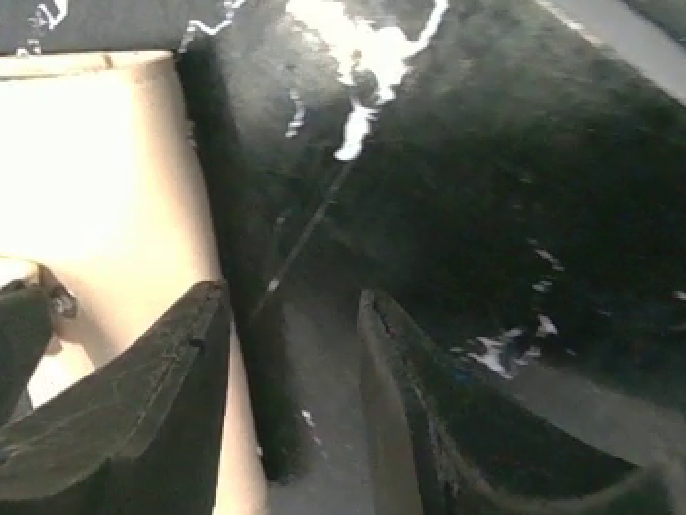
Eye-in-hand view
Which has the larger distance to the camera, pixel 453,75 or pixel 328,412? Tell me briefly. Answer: Pixel 328,412 is the farther one.
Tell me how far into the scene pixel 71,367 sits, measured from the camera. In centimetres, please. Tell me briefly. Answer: About 20.1 cm.
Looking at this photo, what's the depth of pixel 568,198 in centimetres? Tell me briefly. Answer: Somewhere near 12.7 cm.
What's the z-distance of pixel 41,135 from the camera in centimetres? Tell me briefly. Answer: 16.8 cm from the camera.
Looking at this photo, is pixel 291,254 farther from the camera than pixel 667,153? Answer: yes
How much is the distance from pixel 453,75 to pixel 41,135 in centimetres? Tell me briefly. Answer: Straight line: 8.7 cm.
